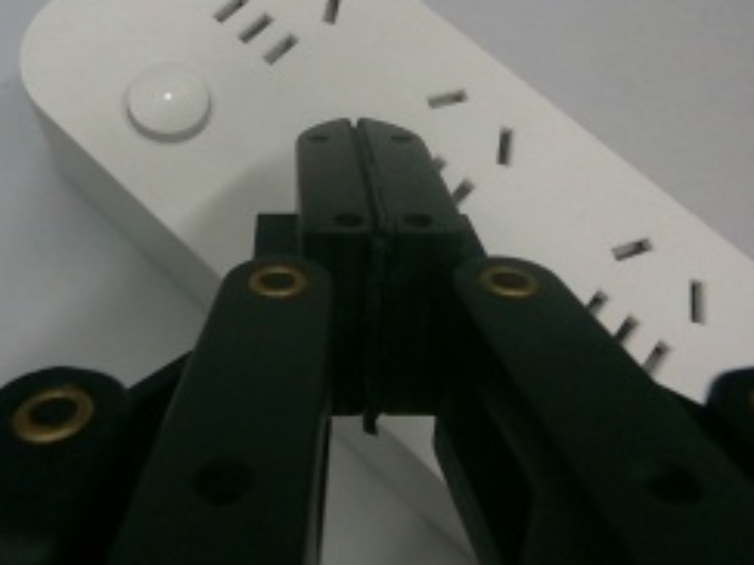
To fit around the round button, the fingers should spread 14 mm.
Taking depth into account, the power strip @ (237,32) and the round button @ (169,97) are 19 mm apart.
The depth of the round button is 118 mm.
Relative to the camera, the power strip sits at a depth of 127 mm.
